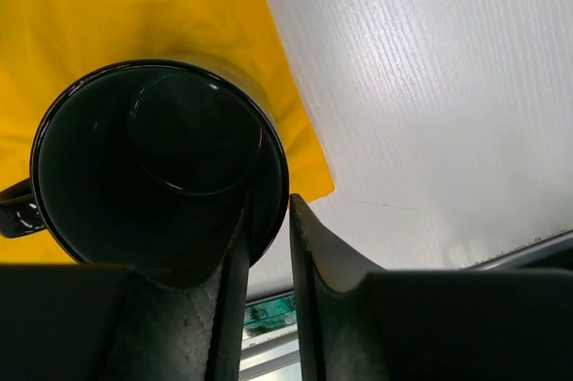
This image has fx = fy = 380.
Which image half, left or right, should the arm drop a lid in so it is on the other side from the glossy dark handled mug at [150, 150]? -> right
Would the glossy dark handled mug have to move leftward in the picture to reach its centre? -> no
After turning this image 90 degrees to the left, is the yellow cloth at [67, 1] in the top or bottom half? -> bottom
